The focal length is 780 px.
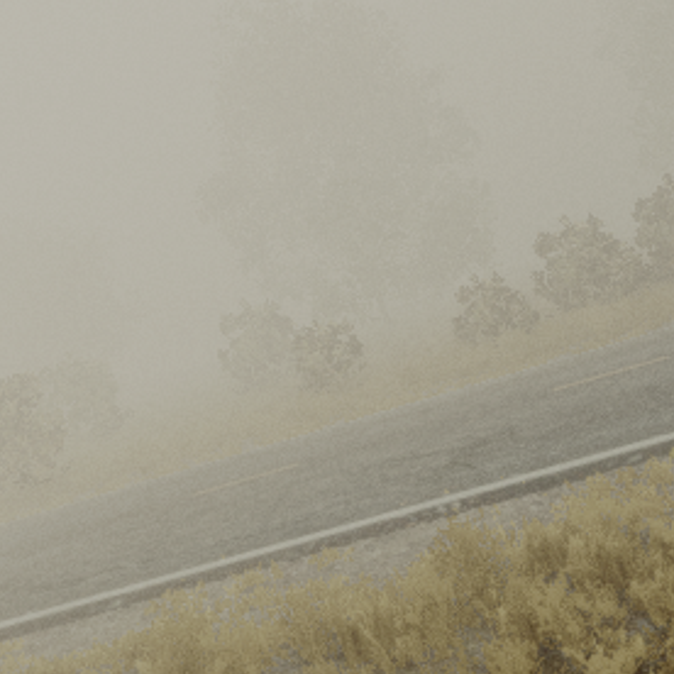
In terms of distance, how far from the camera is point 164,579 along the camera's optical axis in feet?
28.8

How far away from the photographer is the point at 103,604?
8695 mm

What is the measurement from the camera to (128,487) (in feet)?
52.5

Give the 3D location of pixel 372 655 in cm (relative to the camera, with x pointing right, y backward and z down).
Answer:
(23, -563, 226)

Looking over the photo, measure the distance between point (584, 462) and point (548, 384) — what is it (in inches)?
172

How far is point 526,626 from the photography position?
17.5ft

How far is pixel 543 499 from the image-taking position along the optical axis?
322 inches

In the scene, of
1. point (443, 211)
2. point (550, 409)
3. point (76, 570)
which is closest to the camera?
point (76, 570)

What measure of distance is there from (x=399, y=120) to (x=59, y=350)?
91.7ft

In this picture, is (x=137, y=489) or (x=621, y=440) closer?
(x=621, y=440)

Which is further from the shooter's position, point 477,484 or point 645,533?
point 477,484

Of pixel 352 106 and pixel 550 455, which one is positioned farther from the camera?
pixel 352 106

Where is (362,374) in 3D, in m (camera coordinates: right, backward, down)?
(0.65, -22.27, 1.06)

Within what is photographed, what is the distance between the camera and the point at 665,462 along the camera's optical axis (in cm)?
767

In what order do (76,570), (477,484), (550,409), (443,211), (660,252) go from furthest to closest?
(443,211), (660,252), (550,409), (76,570), (477,484)

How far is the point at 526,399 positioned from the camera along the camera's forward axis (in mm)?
12125

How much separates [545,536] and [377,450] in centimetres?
540

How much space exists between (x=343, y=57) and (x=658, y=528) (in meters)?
31.7

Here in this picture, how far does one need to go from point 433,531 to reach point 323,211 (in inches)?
1182
